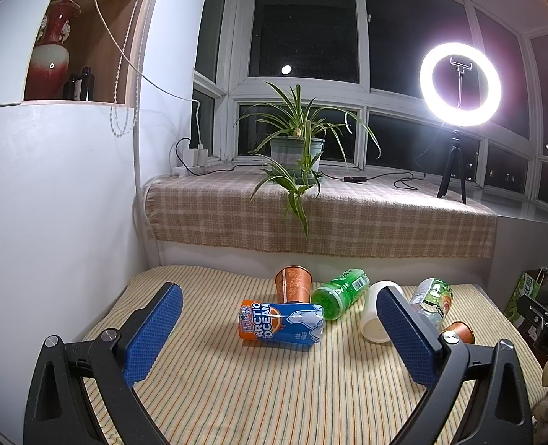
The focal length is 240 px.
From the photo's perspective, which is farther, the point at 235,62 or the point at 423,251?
the point at 235,62

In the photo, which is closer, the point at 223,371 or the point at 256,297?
the point at 223,371

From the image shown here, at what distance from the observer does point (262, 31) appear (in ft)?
3.227

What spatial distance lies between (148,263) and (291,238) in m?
0.394

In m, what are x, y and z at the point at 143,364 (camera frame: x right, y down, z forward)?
(-0.048, 0.053, 0.065)

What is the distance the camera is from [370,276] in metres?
0.519

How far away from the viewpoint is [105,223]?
407 millimetres

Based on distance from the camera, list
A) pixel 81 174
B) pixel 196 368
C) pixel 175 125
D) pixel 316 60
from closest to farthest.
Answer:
pixel 196 368 → pixel 81 174 → pixel 175 125 → pixel 316 60

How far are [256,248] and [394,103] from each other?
1.107 meters

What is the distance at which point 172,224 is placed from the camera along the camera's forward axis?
0.524 metres

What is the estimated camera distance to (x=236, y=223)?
505 millimetres

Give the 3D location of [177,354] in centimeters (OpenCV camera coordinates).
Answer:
(-14.6, 20.0, 29.5)

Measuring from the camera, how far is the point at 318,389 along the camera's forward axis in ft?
0.833

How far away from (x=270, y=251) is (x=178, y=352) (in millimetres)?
293

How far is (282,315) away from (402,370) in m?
0.211

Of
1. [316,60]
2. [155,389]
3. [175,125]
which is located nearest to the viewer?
[155,389]

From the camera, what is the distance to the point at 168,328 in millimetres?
89

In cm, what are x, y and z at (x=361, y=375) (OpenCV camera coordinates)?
(12.6, 22.2, 27.1)

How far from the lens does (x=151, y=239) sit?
545 millimetres

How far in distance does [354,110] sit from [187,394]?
1.291 m

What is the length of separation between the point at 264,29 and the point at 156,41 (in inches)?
33.66

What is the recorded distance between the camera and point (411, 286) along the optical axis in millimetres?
517

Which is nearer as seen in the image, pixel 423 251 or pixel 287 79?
pixel 423 251
